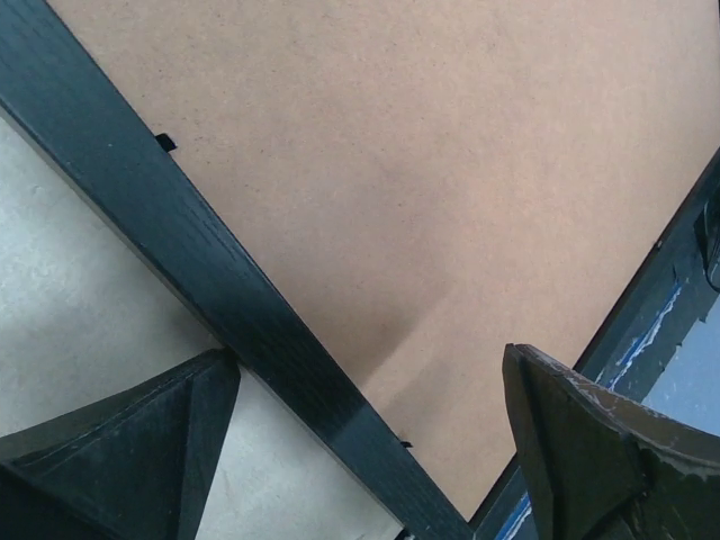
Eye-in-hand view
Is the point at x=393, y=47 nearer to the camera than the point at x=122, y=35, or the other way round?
the point at x=122, y=35
